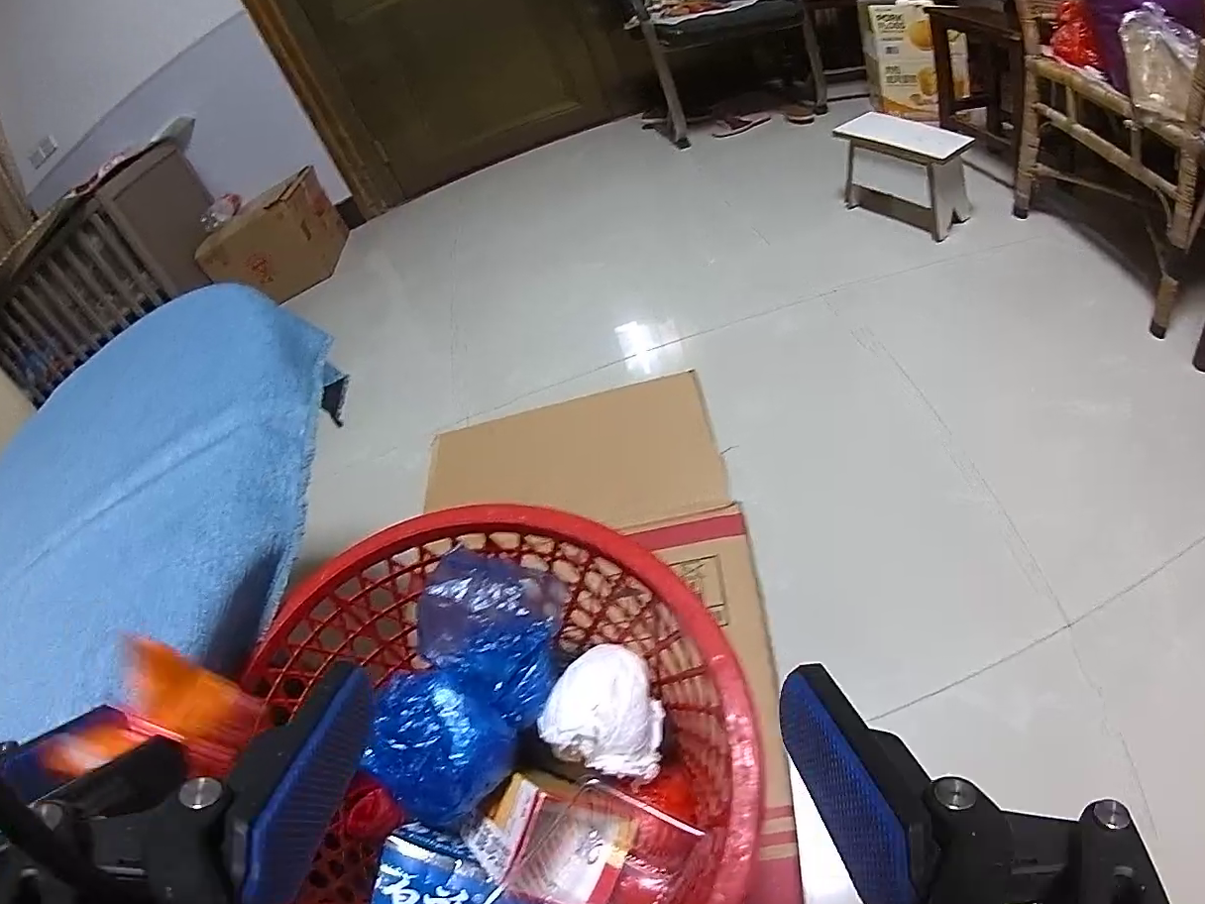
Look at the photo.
### Find which of the white stool at (x=907, y=159) and the toothpaste box at (x=432, y=891) lies farther from the camera. Answer in a sentence.
Comparing the toothpaste box at (x=432, y=891) and the white stool at (x=907, y=159), the more distant object is the white stool.

### Please check if the white wad at (x=601, y=709)'s width goes beyond 2 cm. (Y/N)
Y

### Give me the depth of the white wad at (x=601, y=709). Answer in a sentence.
The white wad at (x=601, y=709) has a depth from the camera of 24.8 cm.

